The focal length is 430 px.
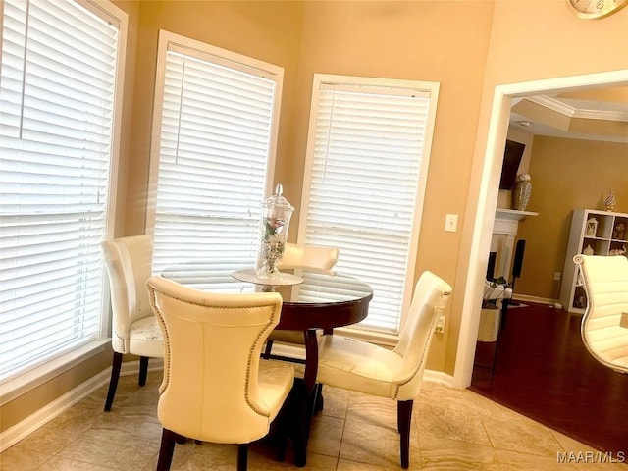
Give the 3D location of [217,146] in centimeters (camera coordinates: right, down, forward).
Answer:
(-69, -64, 309)

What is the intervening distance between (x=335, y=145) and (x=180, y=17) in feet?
4.51

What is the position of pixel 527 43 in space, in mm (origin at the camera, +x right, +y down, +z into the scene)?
(1386, -1246, 2797)

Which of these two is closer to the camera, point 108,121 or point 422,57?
point 108,121

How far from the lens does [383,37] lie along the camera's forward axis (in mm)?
3199

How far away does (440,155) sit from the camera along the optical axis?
3.20 metres

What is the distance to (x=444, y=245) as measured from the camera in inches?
127

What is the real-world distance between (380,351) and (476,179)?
5.01 feet

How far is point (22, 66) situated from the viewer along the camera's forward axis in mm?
1876

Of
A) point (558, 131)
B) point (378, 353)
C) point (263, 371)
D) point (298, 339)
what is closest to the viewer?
point (263, 371)

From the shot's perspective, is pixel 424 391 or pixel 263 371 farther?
pixel 424 391

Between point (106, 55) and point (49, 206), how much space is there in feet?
3.09

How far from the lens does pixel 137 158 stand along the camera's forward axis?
2.77 m

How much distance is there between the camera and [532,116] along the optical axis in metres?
5.37

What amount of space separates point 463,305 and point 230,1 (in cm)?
270

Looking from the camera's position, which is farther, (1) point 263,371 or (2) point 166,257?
(2) point 166,257

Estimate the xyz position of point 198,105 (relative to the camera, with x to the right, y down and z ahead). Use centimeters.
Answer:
(-79, -89, 296)

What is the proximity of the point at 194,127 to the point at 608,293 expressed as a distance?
293 cm

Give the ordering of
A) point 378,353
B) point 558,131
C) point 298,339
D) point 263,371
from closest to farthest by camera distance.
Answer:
point 263,371
point 378,353
point 298,339
point 558,131

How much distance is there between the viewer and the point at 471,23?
10.1ft

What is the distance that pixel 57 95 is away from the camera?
2.12 m

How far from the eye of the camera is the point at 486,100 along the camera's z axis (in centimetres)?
307

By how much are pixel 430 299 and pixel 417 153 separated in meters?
1.58
